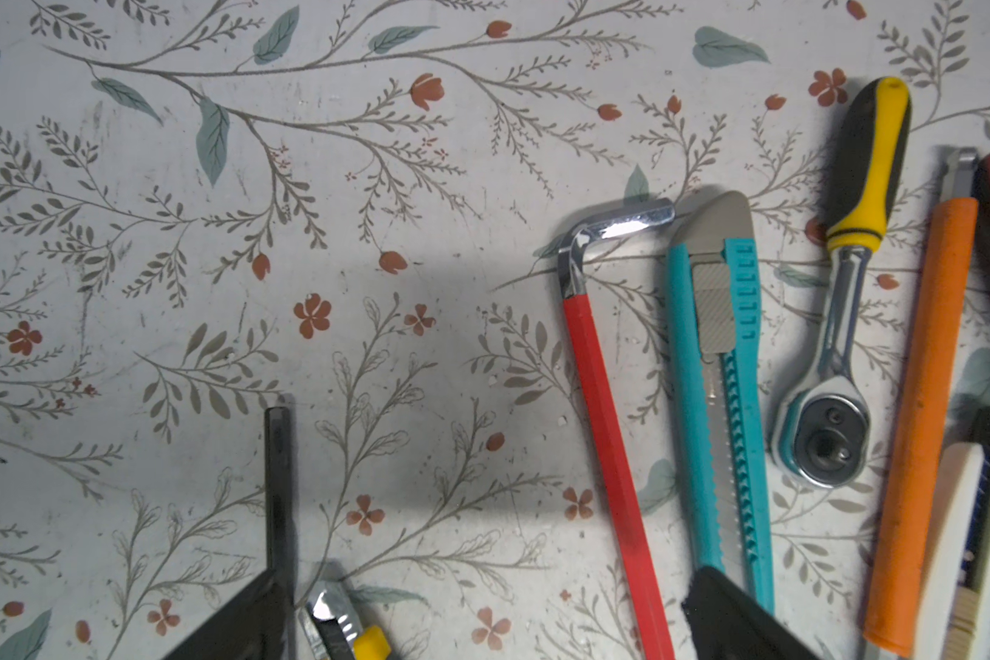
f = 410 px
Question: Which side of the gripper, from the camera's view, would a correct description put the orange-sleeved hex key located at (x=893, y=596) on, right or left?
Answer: Right.

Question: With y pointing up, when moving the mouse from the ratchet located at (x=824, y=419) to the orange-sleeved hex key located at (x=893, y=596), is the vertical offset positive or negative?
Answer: Negative.

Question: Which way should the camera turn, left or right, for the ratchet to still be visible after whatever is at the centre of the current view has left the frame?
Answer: Right.

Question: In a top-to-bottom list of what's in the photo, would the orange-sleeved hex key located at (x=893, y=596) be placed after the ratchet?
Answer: Yes.

